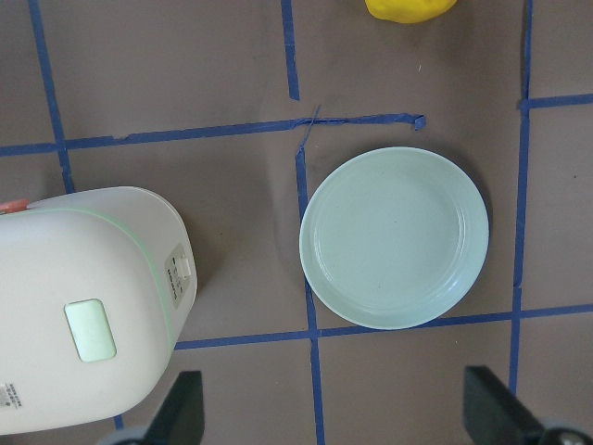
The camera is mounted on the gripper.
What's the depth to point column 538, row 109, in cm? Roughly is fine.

45 cm.

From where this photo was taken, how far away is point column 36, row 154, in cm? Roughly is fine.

45 cm.

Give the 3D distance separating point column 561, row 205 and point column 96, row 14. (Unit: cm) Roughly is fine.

52 cm.

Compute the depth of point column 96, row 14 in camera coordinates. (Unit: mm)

416 mm.

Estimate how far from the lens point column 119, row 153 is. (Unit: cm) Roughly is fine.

45 cm.

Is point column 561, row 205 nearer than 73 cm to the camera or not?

Yes.

